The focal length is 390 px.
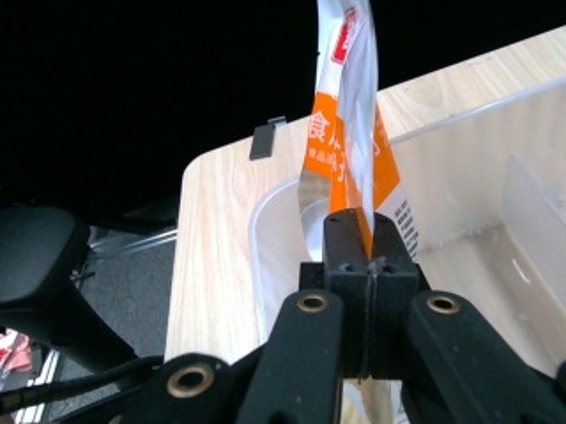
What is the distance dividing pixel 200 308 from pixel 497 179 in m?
0.22

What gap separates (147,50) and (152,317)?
72.0cm

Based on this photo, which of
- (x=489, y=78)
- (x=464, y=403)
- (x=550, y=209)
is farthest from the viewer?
(x=489, y=78)

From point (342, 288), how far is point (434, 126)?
14.4 cm

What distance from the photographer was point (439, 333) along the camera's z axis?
0.06 m

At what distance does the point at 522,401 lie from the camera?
0.04m

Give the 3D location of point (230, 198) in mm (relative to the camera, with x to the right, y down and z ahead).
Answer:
(-46, -12, 349)

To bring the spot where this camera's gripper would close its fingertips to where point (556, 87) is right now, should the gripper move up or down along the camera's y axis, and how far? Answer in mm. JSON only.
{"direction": "up", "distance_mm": 68}

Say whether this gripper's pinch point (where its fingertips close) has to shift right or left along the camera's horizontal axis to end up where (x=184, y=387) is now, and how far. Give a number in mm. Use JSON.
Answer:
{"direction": "left", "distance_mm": 33}

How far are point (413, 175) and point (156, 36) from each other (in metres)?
0.75

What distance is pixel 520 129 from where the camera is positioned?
19.3 centimetres

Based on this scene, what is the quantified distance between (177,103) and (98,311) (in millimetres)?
723

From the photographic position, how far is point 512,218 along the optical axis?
22.2 centimetres

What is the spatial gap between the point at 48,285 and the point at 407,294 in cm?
30.0

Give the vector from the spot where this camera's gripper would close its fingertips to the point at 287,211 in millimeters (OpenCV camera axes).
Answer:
(-16, -7, 95)

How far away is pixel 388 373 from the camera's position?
7.7 centimetres

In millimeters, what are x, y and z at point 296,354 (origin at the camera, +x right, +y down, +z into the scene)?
(2, 22, 58)

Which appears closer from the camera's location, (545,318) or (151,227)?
(545,318)

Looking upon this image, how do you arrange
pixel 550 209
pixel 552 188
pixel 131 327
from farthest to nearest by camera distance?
pixel 131 327 > pixel 552 188 > pixel 550 209

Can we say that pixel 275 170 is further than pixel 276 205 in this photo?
Yes

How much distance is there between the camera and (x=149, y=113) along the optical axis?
3.068 feet

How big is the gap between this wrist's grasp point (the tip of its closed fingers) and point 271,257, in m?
0.08

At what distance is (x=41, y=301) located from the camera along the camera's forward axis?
0.975 ft

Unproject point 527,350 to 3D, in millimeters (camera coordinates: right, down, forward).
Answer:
(131, 74, 194)

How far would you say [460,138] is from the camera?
0.19 meters

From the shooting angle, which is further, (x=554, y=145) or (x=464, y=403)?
(x=554, y=145)

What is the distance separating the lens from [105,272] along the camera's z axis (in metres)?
1.32
